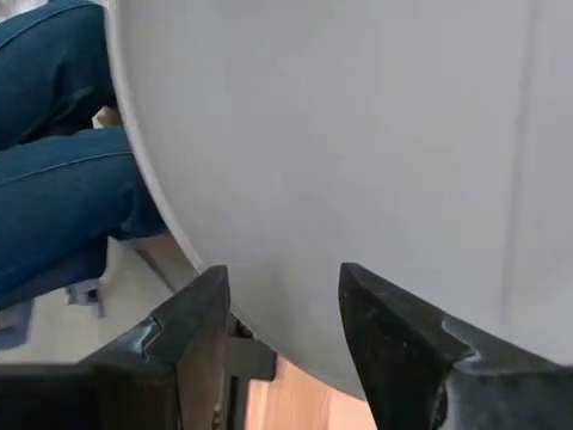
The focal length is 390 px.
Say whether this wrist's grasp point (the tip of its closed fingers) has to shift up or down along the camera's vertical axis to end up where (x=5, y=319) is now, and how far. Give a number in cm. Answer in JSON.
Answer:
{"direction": "down", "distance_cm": 19.5}

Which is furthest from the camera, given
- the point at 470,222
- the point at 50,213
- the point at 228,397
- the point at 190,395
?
the point at 50,213

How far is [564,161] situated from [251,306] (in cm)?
14.3

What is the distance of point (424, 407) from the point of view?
65 millimetres

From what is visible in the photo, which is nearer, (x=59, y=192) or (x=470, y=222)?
(x=470, y=222)

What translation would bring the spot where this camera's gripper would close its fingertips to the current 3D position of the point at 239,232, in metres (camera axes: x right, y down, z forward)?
(-0.018, -0.013, 0.028)

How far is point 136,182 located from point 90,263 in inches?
6.56

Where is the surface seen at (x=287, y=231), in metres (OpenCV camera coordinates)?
(0.000, 0.006, 0.146)

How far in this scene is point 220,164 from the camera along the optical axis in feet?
0.454

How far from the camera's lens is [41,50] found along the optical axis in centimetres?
53.3

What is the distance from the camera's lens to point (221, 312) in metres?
0.085

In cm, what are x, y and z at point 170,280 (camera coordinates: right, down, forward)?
(-32.4, 18.0, 104.8)

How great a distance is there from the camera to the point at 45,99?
561 millimetres

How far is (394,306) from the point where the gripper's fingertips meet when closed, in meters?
0.038

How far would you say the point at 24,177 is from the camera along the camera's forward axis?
510 millimetres

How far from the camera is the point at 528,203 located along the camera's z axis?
0.559 feet

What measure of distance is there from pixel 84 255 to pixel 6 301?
0.535 feet

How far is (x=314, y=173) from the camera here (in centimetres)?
15.4

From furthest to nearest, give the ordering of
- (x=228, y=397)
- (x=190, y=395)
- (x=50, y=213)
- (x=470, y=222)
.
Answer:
(x=50, y=213), (x=228, y=397), (x=470, y=222), (x=190, y=395)

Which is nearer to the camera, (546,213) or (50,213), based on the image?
(546,213)

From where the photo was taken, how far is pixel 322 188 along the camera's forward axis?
0.155 metres

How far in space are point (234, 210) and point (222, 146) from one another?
0.024m

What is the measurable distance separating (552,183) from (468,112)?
4.5 cm

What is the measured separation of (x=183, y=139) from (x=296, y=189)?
0.047 metres

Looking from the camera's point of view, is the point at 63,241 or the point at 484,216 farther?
the point at 63,241

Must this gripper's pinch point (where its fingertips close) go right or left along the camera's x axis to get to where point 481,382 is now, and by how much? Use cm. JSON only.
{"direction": "right", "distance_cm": 2.4}

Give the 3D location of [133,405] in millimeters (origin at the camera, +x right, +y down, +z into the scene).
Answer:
(-16, 20, 39)
